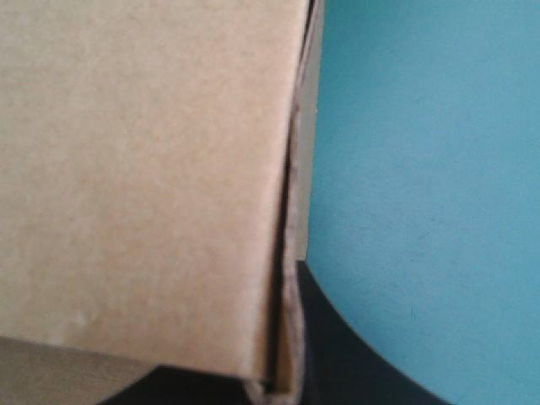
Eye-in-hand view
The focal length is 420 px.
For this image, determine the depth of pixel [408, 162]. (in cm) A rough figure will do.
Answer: 26
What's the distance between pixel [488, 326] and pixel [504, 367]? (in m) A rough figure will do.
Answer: 0.02
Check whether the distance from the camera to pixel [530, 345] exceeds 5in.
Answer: yes
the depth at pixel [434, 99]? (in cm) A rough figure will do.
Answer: 26
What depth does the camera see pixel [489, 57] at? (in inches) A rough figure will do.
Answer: 10
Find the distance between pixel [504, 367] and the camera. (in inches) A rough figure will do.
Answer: 9
